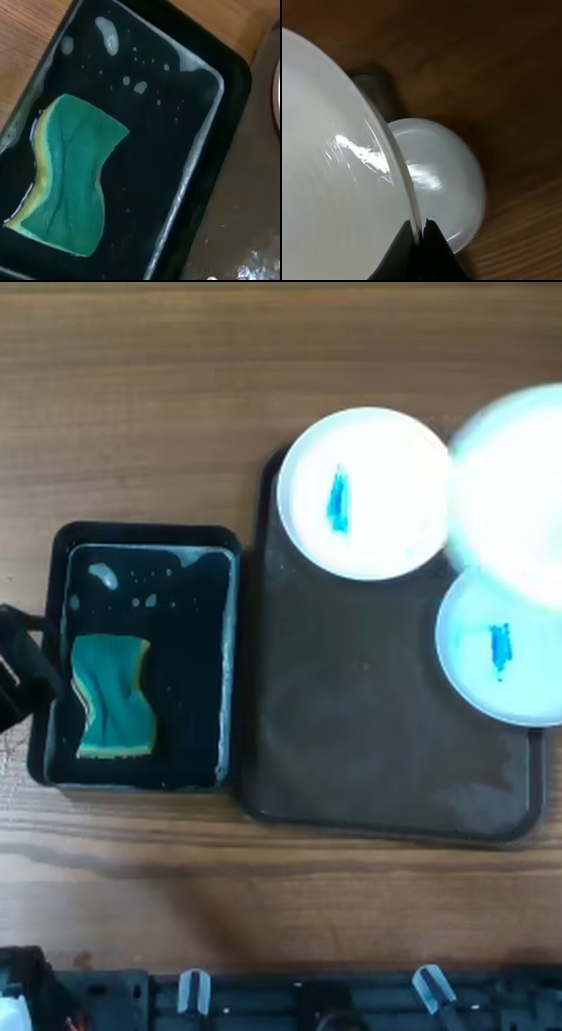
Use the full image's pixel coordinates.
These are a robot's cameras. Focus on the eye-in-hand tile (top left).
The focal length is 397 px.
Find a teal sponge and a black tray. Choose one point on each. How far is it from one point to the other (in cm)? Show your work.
Teal sponge: at (68, 173), depth ≈ 32.9 cm
Black tray: at (221, 134), depth ≈ 39.7 cm
Offset in the image plane ≈ 14.6 cm
Depth offset = 39.7 - 32.9 = 6.8 cm
Straight-line distance = sqrt(offset in the image plane^2 + depth offset^2) = sqrt(14.6^2 + 6.8^2) = 16.1 cm
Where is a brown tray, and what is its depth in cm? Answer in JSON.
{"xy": [254, 279], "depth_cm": 41.3}
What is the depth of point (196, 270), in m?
0.38
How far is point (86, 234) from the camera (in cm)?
33.4
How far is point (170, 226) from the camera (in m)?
0.37
